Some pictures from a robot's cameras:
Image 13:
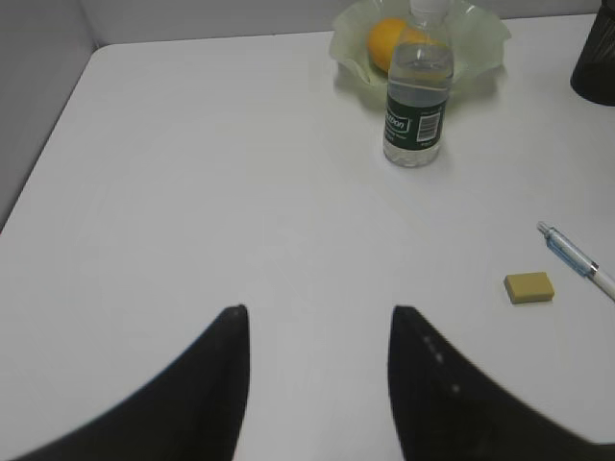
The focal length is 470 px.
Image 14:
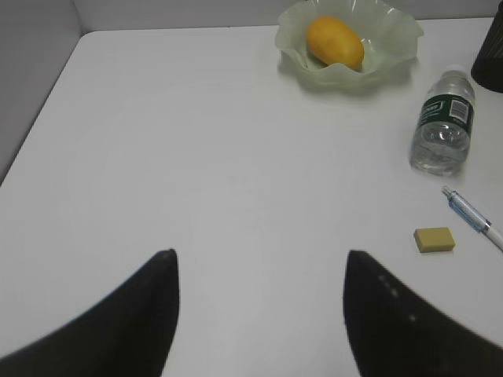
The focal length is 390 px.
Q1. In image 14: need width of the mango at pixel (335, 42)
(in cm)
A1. Looks like 6.1 cm.

